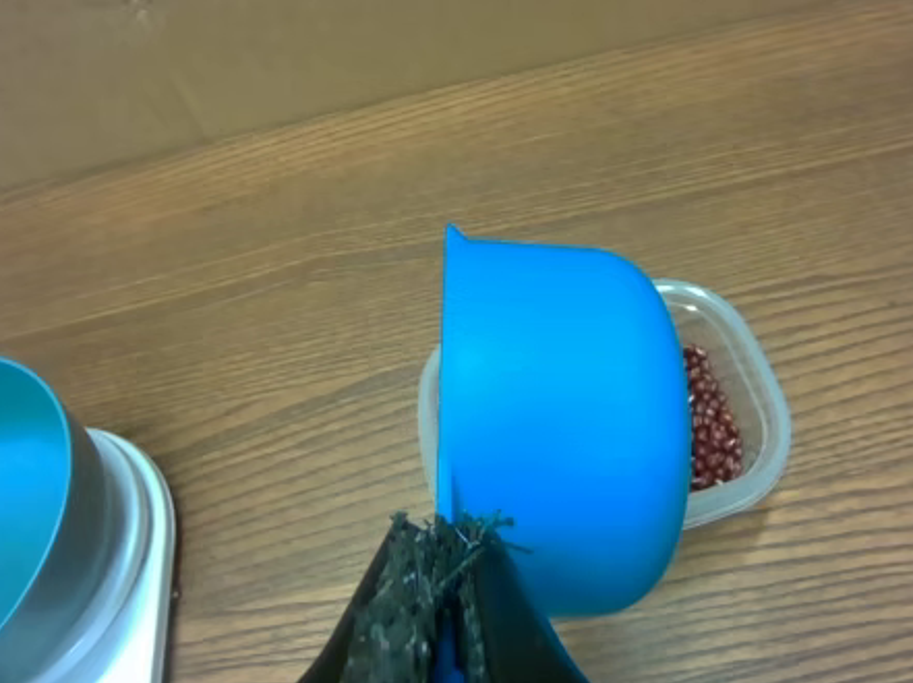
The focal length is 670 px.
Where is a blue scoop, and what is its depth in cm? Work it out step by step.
Position in the image: (562, 361)
Opposite edges: (438, 419), (687, 425)
Span in pixels = sqrt((687 - 438)^2 + (425 - 419)^2) = 249 px
Physical span ≈ 3.9 cm
Distance = focal length * physical span / span in pixels = 670 * 3.9 / 249 = 10.5 cm
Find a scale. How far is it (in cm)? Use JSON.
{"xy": [106, 659], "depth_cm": 31.5}
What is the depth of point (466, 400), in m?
0.104
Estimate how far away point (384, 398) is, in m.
0.398
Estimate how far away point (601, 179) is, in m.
0.469
